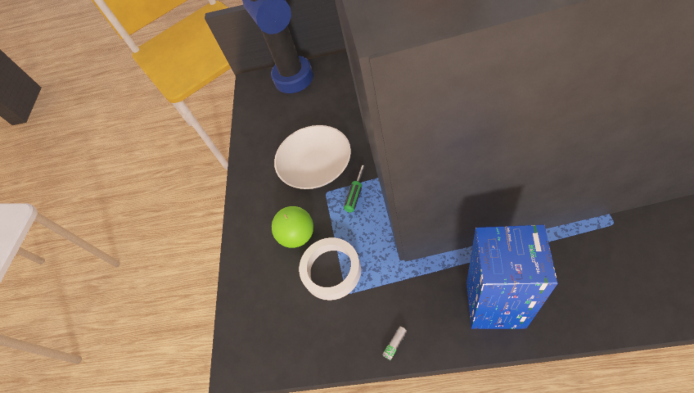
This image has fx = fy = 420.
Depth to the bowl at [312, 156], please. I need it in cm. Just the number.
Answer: 85.4
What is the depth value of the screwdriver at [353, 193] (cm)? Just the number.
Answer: 76.8
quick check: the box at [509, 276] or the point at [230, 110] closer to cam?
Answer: box at [509, 276]
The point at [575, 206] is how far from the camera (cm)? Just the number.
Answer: 63.9
